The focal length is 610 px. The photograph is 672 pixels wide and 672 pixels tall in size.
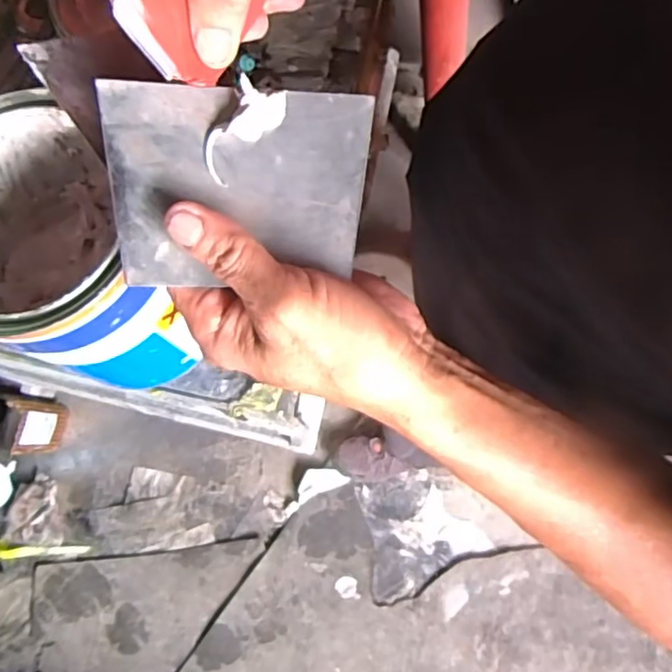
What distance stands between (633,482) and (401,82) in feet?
4.08

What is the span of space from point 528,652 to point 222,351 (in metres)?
1.24

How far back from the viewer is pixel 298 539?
1.28 meters

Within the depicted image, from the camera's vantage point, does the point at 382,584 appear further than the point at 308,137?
Yes

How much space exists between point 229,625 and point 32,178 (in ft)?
3.40

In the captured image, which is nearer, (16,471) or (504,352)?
(504,352)

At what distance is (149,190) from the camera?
26.9 centimetres

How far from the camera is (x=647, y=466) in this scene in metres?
0.32

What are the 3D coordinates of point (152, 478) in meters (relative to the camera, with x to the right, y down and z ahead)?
(-0.392, 0.304, 1.300)

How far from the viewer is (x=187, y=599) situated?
4.080 feet

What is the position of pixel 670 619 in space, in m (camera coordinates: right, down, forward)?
(0.158, 0.133, 0.297)

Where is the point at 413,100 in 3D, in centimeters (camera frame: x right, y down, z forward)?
(17.7, -54.1, 139.6)

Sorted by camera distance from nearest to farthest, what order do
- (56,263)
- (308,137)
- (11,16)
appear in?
(308,137), (56,263), (11,16)

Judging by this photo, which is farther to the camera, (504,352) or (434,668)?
(434,668)

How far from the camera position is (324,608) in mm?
1247

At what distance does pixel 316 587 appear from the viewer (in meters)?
1.25

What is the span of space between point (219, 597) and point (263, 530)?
15.6 centimetres

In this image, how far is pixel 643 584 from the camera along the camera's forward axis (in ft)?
0.97

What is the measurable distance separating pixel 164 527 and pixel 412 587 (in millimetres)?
525

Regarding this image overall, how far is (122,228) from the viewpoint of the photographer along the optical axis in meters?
0.27

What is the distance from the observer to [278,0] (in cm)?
27.4

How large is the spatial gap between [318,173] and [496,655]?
122.7 centimetres

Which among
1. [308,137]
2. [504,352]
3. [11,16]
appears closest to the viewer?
[308,137]
